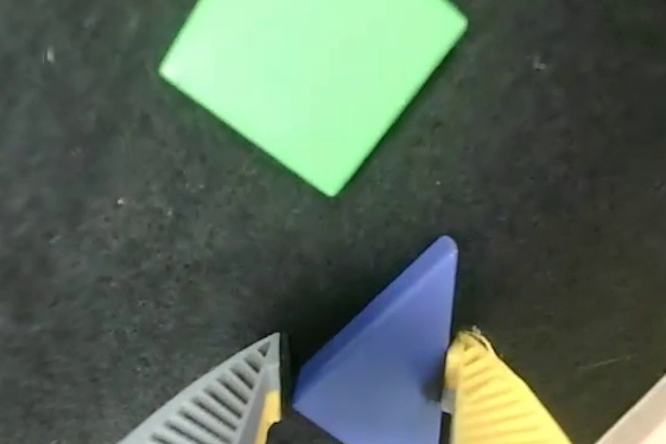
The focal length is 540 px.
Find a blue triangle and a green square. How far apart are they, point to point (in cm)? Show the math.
Blue triangle: pixel (382, 384), depth ≈ 10.9 cm
Green square: pixel (311, 74), depth ≈ 8.3 cm
Gap in the image plane ≈ 5.5 cm
Depth gap = 10.9 - 8.3 = 2.6 cm
Distance = √(gap in the image plane² + depth gap²) = √(5.5² + 2.6²) = 6.1 cm
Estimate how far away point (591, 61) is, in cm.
9.2
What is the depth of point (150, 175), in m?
0.098
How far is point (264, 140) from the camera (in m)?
0.087
